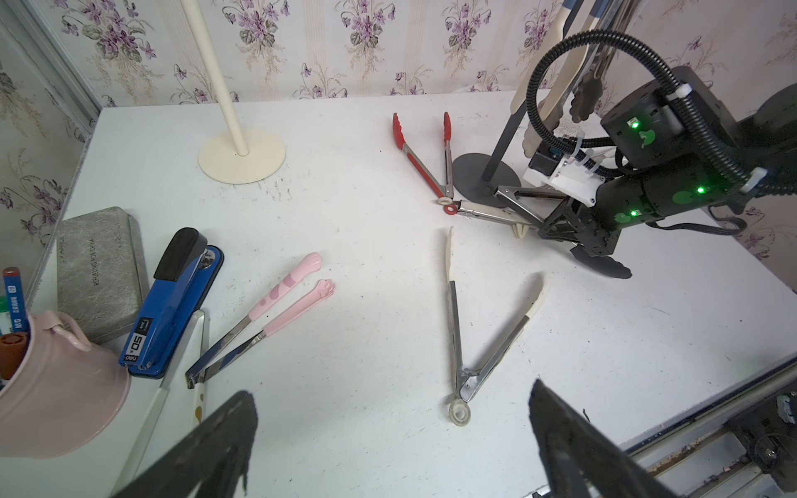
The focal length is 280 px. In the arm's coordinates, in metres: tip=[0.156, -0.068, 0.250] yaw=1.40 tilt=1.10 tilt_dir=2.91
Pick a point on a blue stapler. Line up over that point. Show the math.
Blue stapler: pixel (172, 302)
Going straight down, the gripper lands at: (364, 443)
Gap right in the picture: about -0.215 m
Gap up in the picture: about 0.115 m
Picture right, in the arm's axes = (cos(yaw), sin(yaw)) = (cos(1.40), sin(1.40)) = (0.170, 0.985)
Picture up, in the arm's axes = (-sin(yaw), cos(yaw)) = (-0.985, 0.170)
Move = gap right * picture right + gap up * picture up = -0.215 * (0.170, 0.985) + 0.115 * (-0.985, 0.170) = (-0.150, -0.192) m
Target = tip + move = (0.156, -0.068) + (-0.150, -0.192) = (0.006, -0.260) m
Distance to move = sqrt((-0.150)^2 + (-0.192)^2) = 0.244 m
Lined up already (within 0.02 m)? 0.244 >= 0.02, so no
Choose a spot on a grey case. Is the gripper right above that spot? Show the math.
Grey case: pixel (99, 267)
Going straight down, the gripper lands at: (364, 443)
Gap right in the picture: about -0.311 m
Gap up in the picture: about 0.152 m
Picture right, in the arm's axes = (cos(yaw), sin(yaw)) = (cos(1.40), sin(1.40)) = (0.170, 0.985)
Picture up, in the arm's axes = (-sin(yaw), cos(yaw)) = (-0.985, 0.170)
Move = gap right * picture right + gap up * picture up = -0.311 * (0.170, 0.985) + 0.152 * (-0.985, 0.170) = (-0.203, -0.280) m
Target = tip + move = (0.156, -0.068) + (-0.203, -0.280) = (-0.047, -0.348) m
Distance to move = sqrt((-0.203)^2 + (-0.280)^2) = 0.346 m
Lined up (within 0.02 m)? 0.346 >= 0.02, so no
